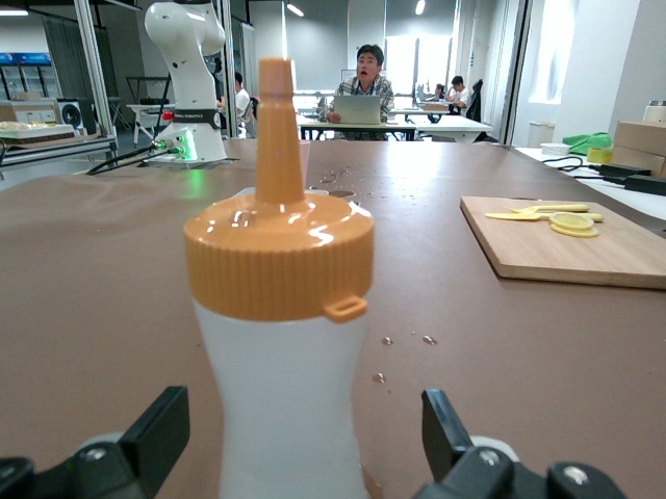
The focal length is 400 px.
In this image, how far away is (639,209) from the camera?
2.433ft

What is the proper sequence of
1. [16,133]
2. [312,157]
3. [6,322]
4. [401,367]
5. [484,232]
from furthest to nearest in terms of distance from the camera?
[16,133]
[312,157]
[484,232]
[6,322]
[401,367]

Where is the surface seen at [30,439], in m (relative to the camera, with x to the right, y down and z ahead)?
(-0.178, 0.110, 0.234)

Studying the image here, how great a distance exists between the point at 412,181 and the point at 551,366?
0.690m

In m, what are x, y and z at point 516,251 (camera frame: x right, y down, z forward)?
(0.219, 0.000, 0.485)

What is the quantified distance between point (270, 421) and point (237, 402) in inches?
0.44

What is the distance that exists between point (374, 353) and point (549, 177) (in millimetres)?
911

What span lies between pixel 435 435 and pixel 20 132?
2.019 m

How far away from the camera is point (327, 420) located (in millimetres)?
124

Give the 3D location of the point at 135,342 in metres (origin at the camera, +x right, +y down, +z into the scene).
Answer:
(-0.162, 0.074, 0.325)

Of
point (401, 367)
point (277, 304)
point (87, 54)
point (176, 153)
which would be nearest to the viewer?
point (277, 304)

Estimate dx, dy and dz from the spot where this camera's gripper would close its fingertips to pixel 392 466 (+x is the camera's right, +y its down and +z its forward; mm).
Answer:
(42, 59, 56)

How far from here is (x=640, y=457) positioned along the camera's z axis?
0.744 ft

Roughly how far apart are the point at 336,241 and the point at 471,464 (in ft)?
0.218

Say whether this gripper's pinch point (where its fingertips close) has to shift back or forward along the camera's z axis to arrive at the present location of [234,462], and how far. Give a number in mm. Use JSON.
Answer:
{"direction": "back", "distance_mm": 30}

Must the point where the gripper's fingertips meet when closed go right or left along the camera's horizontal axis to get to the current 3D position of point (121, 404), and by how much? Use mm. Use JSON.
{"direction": "left", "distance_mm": 129}

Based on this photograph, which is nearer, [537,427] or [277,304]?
[277,304]

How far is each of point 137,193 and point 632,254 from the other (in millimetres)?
821

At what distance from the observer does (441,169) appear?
1101mm

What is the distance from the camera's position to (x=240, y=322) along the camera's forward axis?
0.103m

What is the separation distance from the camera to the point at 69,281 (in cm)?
42.7

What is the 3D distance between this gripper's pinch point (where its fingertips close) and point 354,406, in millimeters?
110

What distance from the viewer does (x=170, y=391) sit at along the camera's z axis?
0.141 m

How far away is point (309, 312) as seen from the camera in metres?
0.102

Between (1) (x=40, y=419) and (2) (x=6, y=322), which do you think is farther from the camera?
(2) (x=6, y=322)

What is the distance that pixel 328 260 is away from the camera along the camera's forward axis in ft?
0.326

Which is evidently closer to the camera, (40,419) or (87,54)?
(40,419)
